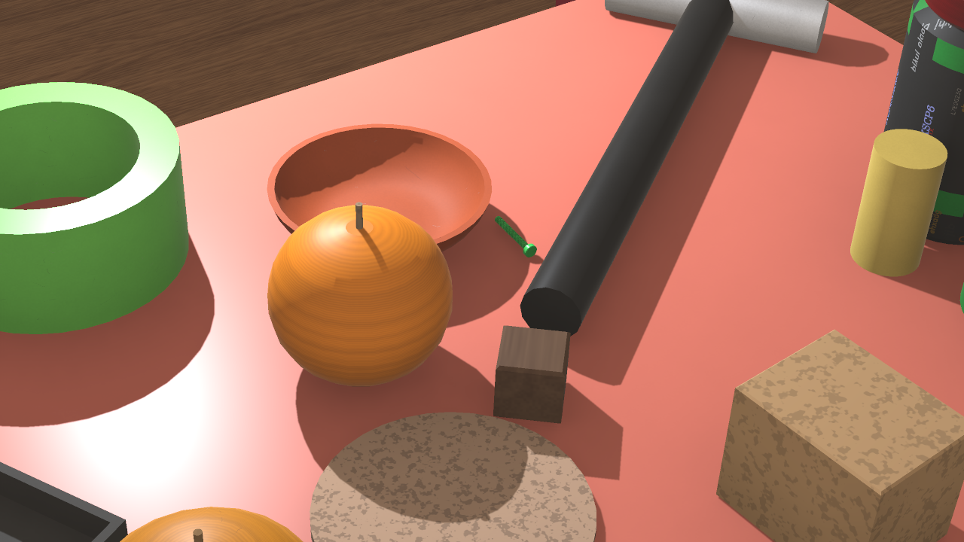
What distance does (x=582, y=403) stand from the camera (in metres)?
0.590

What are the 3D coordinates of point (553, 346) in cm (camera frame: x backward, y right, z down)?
(-57.6, 2.6, 2.8)

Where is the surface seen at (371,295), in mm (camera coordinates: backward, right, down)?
(-552, -38, 9)

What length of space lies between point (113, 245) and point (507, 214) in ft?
0.566

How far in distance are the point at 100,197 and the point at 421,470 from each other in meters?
0.164

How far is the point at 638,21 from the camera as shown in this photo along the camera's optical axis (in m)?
0.820

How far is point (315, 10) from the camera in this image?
8.189 feet

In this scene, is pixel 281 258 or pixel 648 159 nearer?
pixel 281 258

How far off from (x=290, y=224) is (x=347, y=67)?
1759 mm

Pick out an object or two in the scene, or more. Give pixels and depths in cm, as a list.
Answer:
- bowl (383, 178): 69.1 cm
- hammer (651, 139): 69.0 cm

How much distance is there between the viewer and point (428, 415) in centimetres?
57.6

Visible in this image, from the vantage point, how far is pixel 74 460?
1.829 ft

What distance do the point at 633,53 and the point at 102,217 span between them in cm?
31.1

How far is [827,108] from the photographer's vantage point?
2.493 feet

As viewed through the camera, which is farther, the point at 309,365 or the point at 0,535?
the point at 309,365

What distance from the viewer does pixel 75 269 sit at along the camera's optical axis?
0.596 meters

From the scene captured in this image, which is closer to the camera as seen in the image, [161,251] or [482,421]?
[482,421]

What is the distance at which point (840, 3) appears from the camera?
101.42 inches
